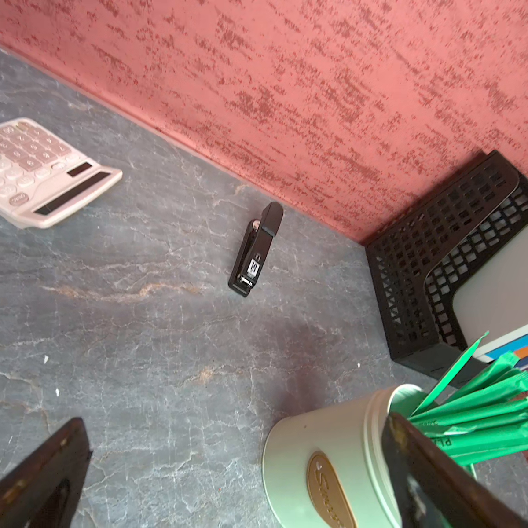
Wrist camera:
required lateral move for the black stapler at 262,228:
right
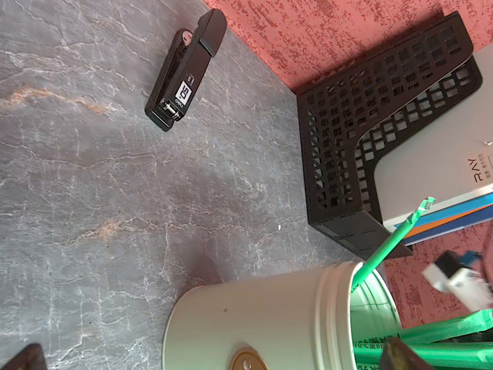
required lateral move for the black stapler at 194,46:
left
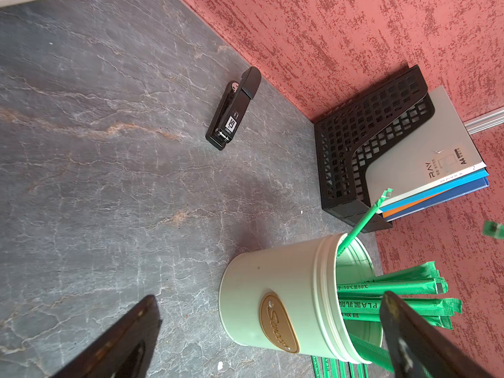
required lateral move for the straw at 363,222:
right
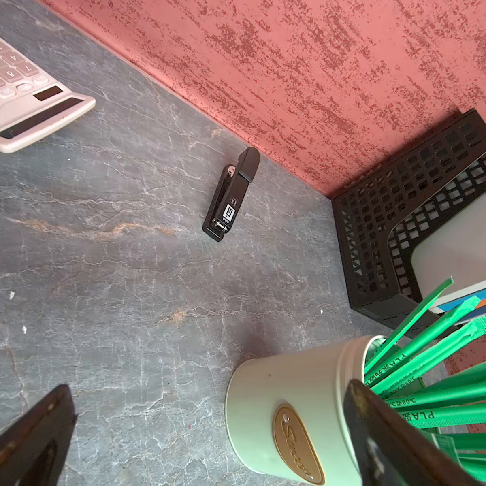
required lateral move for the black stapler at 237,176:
right
